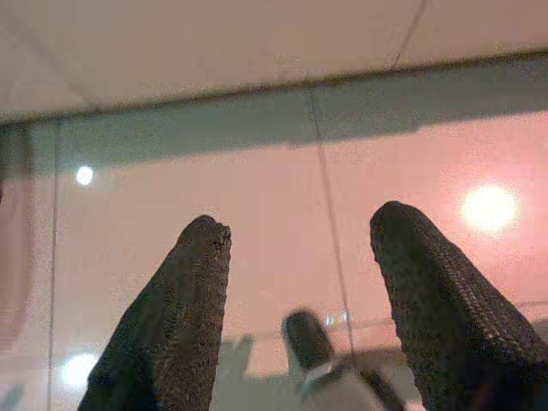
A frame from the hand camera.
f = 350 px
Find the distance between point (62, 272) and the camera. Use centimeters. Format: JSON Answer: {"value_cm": 68.9}
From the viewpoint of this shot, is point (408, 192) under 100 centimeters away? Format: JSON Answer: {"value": true}
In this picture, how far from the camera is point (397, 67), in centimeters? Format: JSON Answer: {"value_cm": 65.0}
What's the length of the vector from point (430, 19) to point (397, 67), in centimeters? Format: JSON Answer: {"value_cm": 12.5}
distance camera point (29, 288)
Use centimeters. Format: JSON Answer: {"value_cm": 68.5}
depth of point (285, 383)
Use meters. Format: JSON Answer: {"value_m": 0.618}
